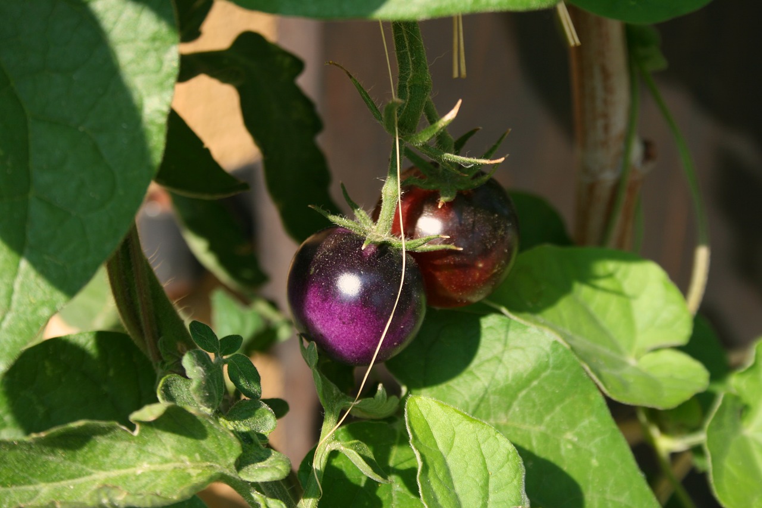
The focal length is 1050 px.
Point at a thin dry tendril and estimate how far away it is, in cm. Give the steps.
Location: (400, 280)
Edge pixels: (320, 491), (381, 25)
Apparent size = √((381 − 320)² + (491 − 25)²) = 470 px
True size ≈ 10.1 cm
Distance = focal length × true size / apparent size = 1050 × 10.1 / 470 = 22.6 cm
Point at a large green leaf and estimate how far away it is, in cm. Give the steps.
Location: (528, 406)
Edge pixels: (425, 321), (656, 504)
Apparent size = √((656 − 425)² + (504 − 321)²) = 295 px
True size ≈ 7.6 cm
Distance = focal length × true size / apparent size = 1050 × 7.6 / 295 = 27.1 cm
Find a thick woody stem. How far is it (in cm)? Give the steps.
Location: (601, 128)
Edge pixels: (596, 16), (603, 240)
Apparent size = √((603 − 596)² + (240 − 16)²) = 224 px
True size ≈ 6.9 cm
Distance = focal length × true size / apparent size = 1050 × 6.9 / 224 = 32.3 cm
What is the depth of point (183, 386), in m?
0.220
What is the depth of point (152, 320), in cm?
24.3
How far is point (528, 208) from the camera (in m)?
0.362
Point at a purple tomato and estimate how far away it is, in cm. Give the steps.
Location: (354, 296)
Edge pixels: (296, 253), (411, 339)
Apparent size = √((411 − 296)² + (339 − 253)²) = 144 px
True size ≈ 3.3 cm
Distance = focal length × true size / apparent size = 1050 × 3.3 / 144 = 24.1 cm
